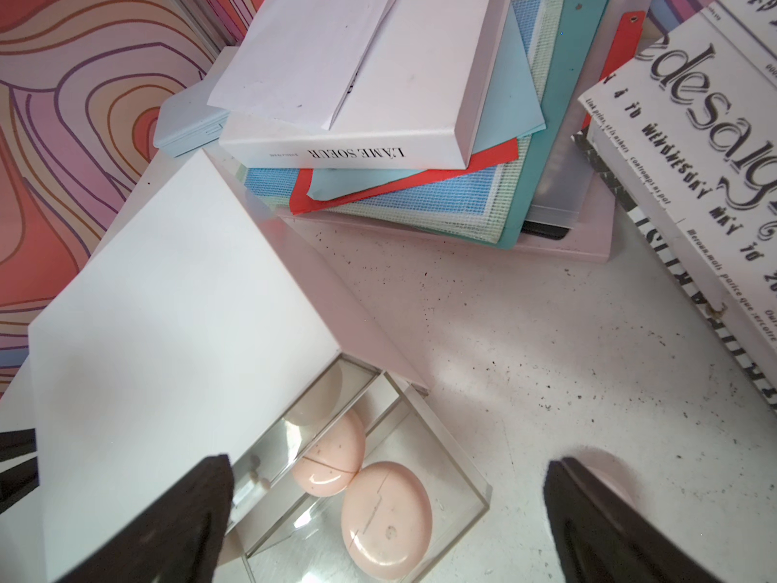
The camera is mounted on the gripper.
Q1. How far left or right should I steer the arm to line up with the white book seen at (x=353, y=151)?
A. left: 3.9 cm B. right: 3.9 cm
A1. A

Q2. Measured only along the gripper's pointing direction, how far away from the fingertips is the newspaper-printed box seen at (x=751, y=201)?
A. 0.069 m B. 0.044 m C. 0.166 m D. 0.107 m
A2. D

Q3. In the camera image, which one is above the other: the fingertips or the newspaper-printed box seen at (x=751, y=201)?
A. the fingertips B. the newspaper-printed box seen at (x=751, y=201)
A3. B

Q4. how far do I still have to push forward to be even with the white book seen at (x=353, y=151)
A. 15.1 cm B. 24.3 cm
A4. B

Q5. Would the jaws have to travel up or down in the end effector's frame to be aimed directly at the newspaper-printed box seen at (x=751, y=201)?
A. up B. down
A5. A

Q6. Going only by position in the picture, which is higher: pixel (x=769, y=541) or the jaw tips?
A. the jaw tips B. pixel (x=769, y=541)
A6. A

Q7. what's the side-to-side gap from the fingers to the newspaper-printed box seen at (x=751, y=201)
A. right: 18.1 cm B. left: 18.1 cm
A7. A

